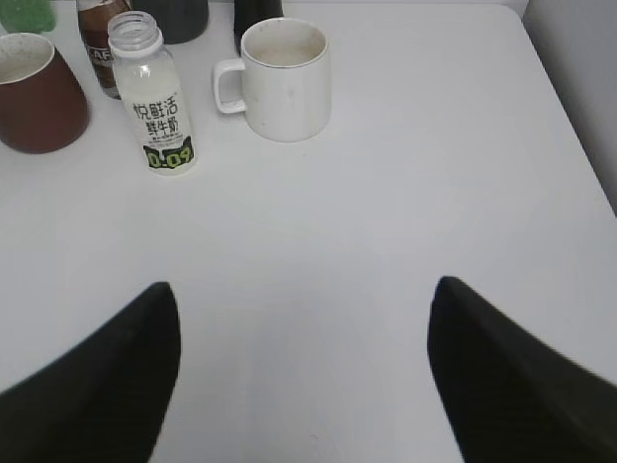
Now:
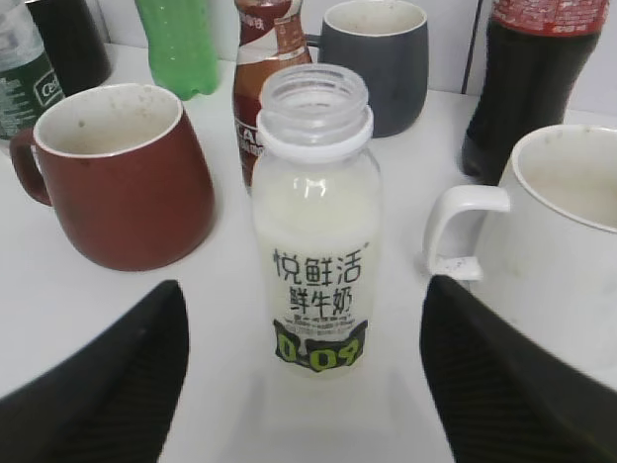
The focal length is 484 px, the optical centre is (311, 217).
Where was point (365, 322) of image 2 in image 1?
[189, 136]
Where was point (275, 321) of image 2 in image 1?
[144, 146]
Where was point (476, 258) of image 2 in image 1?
[242, 99]
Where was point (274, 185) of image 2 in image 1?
[124, 72]
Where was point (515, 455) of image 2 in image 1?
on the gripper
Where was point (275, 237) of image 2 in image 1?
[132, 98]
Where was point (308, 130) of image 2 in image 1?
[134, 43]
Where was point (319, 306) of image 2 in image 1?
[163, 129]
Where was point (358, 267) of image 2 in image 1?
[175, 105]
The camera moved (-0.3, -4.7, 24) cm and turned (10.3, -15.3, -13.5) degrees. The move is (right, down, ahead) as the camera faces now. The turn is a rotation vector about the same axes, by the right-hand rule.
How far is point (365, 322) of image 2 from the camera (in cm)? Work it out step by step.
Same point in image 1: (189, 136)
Lens distortion: small
Without the rotation = (189, 136) rotated by (-10.3, 15.3, 13.5) degrees = (332, 214)
Shift in y = 214 - 322 = -108 px
Pixels from centre = 214 - 217 = -3 px
Depth = (focal length * move down - pixels from centre * move ahead) / shift = (484 * (-4.7) - (-3) * 24) / (-108) = (-2274.8 - (-72)) / (-108) = -2202.8 / (-108) = 20.4 cm
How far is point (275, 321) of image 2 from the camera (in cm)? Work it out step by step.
Same point in image 1: (144, 146)
Lens distortion: small
Without the rotation = (144, 146) rotated by (-10.3, 15.3, 13.5) degrees = (290, 215)
Shift in y = 215 - 321 = -106 px
Pixels from centre = 215 - 217 = -2 px
Depth = (focal length * move down - pixels from centre * move ahead) / shift = (484 * (-4.7) - (-2) * 24) / (-106) = (-2274.8 - (-48)) / (-106) = -2226.8 / (-106) = 21.0 cm
